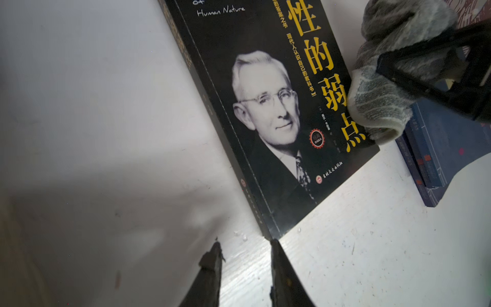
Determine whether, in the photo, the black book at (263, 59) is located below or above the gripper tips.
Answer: above
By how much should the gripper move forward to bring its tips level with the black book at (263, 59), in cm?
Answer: ~9.7 cm
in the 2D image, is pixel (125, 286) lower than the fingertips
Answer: yes
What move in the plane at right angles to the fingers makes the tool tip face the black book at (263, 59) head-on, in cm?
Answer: 1.6 cm to the right and 8.7 cm up
